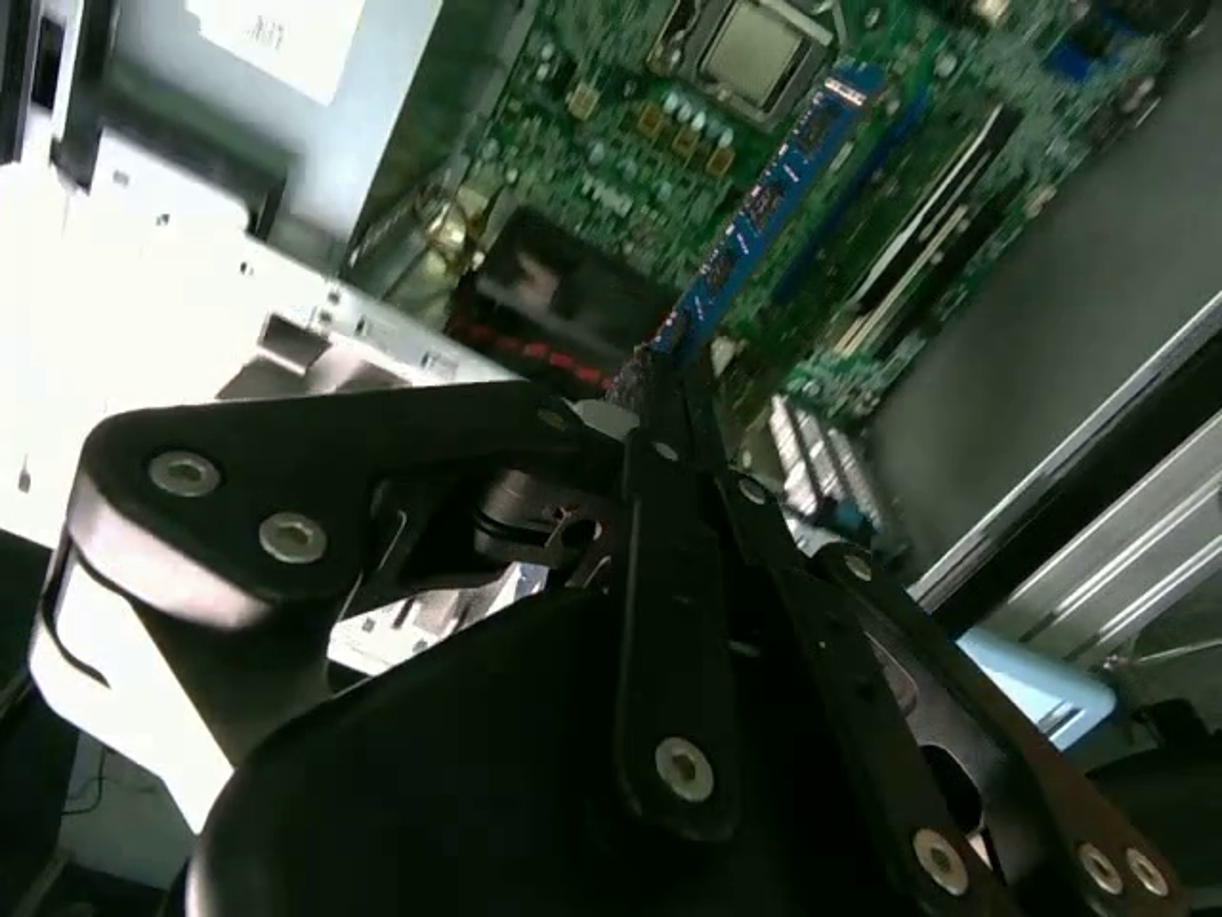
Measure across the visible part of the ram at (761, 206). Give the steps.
Physical size ≈ 1.0 cm
Edges: (748, 197), (786, 222)
Size in the image = sqrt((786 - 748)^2 + (222 - 197)^2) = 45 px
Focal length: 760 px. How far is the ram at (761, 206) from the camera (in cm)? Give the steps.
Depth = focal length * physical size / size in the image = 760 * 1.0 / 45 = 16.9 cm
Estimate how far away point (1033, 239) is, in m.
0.35
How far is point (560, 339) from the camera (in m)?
0.24
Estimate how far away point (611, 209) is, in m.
0.36
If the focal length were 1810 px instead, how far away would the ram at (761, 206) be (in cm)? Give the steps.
Depth = focal length * physical size / size in the image = 1810 * 1.0 / 45 = 40.2 cm
